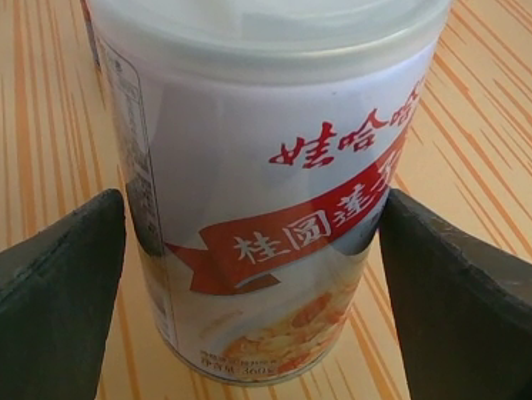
Robot, is the short white-red can under 30 mm from your finger tips? Format: JSON -> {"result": false}
